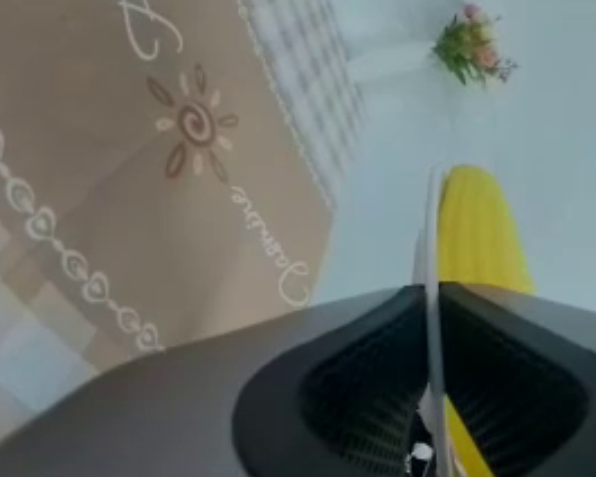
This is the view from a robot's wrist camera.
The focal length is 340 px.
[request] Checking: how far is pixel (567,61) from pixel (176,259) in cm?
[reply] 85.5 cm
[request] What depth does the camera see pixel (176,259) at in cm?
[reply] 29.3 cm
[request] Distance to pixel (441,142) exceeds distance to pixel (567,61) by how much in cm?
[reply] 26.5 cm
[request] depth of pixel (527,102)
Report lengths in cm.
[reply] 65.0 cm
